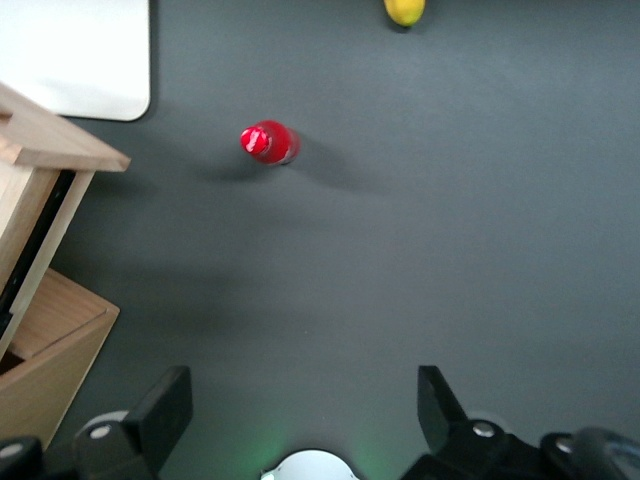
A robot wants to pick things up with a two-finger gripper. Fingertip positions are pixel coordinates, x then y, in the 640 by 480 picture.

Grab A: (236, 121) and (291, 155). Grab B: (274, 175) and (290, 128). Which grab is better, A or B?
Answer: A

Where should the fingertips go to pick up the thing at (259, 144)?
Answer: [[247, 116], [283, 162]]

